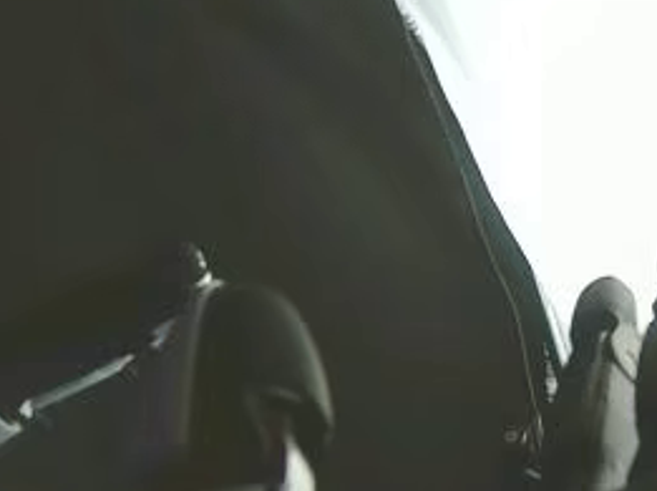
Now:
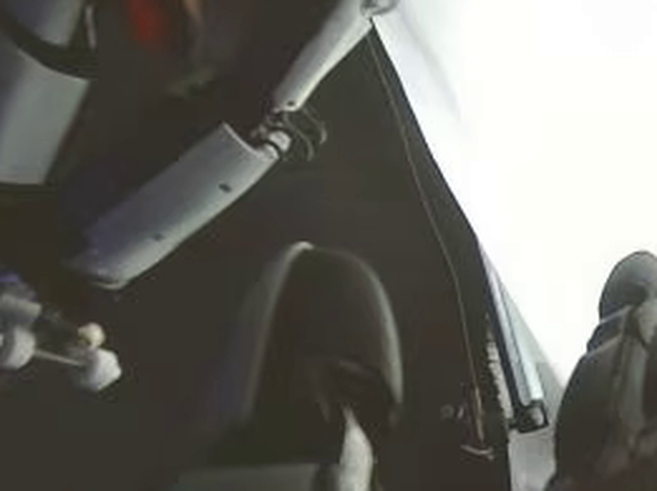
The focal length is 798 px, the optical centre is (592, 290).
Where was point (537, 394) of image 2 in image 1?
hidden
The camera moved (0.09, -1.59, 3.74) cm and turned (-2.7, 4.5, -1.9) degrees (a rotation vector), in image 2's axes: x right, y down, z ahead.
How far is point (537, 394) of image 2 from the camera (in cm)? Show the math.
In image 1: hidden, so can't triangulate
Depth ≈ 61.1 cm
